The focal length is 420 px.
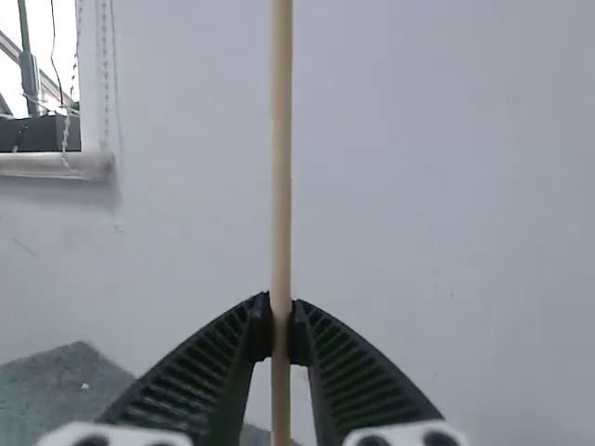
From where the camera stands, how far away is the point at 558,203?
0.292 metres

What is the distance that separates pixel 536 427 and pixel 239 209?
32.1cm

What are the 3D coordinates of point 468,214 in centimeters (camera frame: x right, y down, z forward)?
(12.3, -0.7, 32.2)

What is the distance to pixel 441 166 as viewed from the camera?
32.8 cm

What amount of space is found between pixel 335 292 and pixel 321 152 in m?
0.128

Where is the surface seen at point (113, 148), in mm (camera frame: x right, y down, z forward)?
(-249, -97, 544)

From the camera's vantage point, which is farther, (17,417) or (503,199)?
(17,417)

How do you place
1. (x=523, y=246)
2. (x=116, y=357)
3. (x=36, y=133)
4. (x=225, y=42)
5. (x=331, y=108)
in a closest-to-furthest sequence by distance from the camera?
(x=523, y=246)
(x=331, y=108)
(x=225, y=42)
(x=116, y=357)
(x=36, y=133)

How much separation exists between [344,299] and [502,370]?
0.137 metres

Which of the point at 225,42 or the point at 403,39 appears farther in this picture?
the point at 225,42

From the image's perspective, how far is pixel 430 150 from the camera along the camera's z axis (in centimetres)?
33.1

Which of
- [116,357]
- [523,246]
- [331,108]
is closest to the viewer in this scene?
[523,246]

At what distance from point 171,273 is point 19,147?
41.9 cm

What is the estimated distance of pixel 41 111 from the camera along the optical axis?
675 millimetres

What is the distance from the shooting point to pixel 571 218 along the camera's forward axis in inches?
11.38

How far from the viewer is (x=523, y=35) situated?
295 mm

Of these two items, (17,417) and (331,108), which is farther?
(17,417)

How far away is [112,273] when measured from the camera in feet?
1.880

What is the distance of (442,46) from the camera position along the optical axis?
32.2 centimetres

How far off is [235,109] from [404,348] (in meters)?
0.283

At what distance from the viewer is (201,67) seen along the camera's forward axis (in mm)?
450

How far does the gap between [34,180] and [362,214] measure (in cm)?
55.9

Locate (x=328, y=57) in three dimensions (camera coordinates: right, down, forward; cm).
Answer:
(1.9, -14.5, 36.6)
